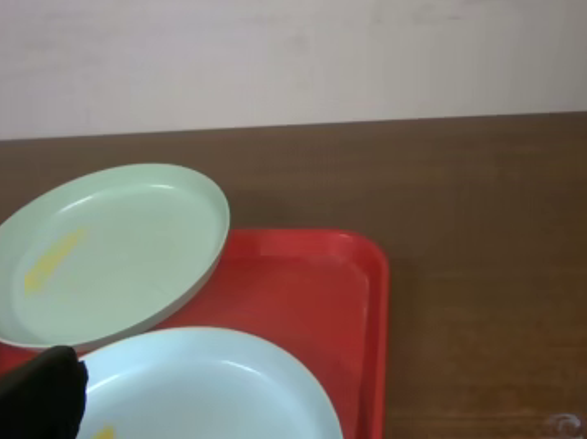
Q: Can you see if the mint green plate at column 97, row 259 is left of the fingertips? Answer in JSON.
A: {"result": true}
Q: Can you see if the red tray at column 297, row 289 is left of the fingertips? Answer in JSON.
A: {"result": true}
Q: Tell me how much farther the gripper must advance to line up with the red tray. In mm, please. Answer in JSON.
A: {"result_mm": 236}
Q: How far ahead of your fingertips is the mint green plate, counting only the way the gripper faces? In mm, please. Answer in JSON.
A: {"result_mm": 268}
